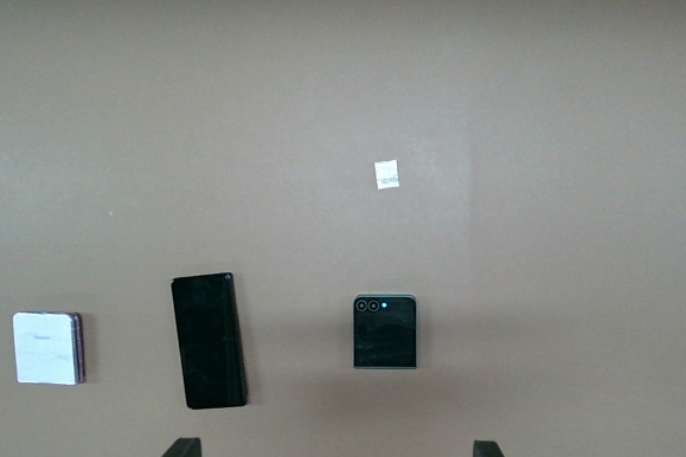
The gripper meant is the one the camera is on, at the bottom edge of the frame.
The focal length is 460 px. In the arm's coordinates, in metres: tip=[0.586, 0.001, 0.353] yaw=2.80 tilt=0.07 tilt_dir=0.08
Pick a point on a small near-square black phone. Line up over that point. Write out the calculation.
Small near-square black phone: pixel (383, 316)
Spot straight below the gripper: (380, 295)
Offset right in the image ≈ 0.002 m
Offset up in the image ≈ -0.024 m
Image right, in the arm's axes = (cos(yaw), sin(yaw)) = (cos(2.80), sin(2.80)) = (-0.942, 0.335)
Image up, in the arm's axes = (-sin(yaw), cos(yaw)) = (-0.335, -0.942)
Move = offset right × image right + offset up × image up = 0.002 × (-0.942, 0.335) + (-0.024) × (-0.335, -0.942) = (0.006, 0.023) m
Target = tip + move = (0.586, 0.001) + (0.006, 0.023) = (0.592, 0.024) m
Length of the move = √(0.006² + 0.023²) = 0.024 m
Lined up before the move (within 0.02 m)? 0.024 ≥ 0.02, so no
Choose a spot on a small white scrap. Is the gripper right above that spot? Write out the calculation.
Small white scrap: pixel (385, 171)
Spot straight below the gripper: (380, 295)
Offset right in the image ≈ 0.007 m
Offset up in the image ≈ 0.137 m
Image right, in the arm's axes = (cos(yaw), sin(yaw)) = (cos(2.80), sin(2.80)) = (-0.942, 0.335)
Image up, in the arm's axes = (-sin(yaw), cos(yaw)) = (-0.335, -0.942)
Move = offset right × image right + offset up × image up = 0.007 × (-0.942, 0.335) + 0.137 × (-0.335, -0.942) = (-0.052, -0.127) m
Target = tip + move = (0.586, 0.001) + (-0.052, -0.127) = (0.534, -0.126) m
Length of the move = √((-0.052)² + (-0.127)²) = 0.137 m
Lined up (within 0.02 m)? 0.137 ≥ 0.02, so no
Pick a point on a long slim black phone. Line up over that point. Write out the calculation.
Long slim black phone: pixel (204, 298)
Spot straight below the gripper: (380, 295)
Offset right in the image ≈ -0.203 m
Offset up in the image ≈ -0.002 m
Image right, in the arm's axes = (cos(yaw), sin(yaw)) = (cos(2.80), sin(2.80)) = (-0.942, 0.335)
Image up, in the arm's axes = (-sin(yaw), cos(yaw)) = (-0.335, -0.942)
Move = offset right × image right + offset up × image up = -0.203 × (-0.942, 0.335) + (-0.002) × (-0.335, -0.942) = (0.192, -0.066) m
Target = tip + move = (0.586, 0.001) + (0.192, -0.066) = (0.778, -0.065) m
Length of the move = √(0.192² + (-0.066)²) = 0.203 m
Lined up before the move (within 0.02 m)? 0.203 ≥ 0.02, so no
